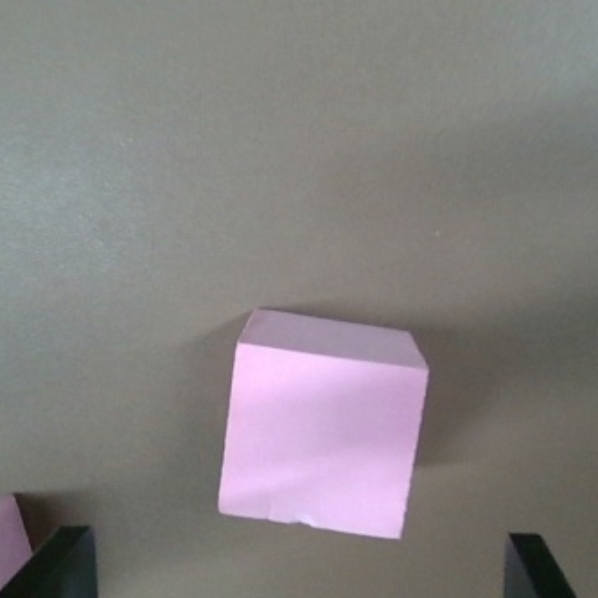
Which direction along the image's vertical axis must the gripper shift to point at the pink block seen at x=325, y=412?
Up in the wrist-cam view.

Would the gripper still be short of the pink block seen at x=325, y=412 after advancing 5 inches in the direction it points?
no

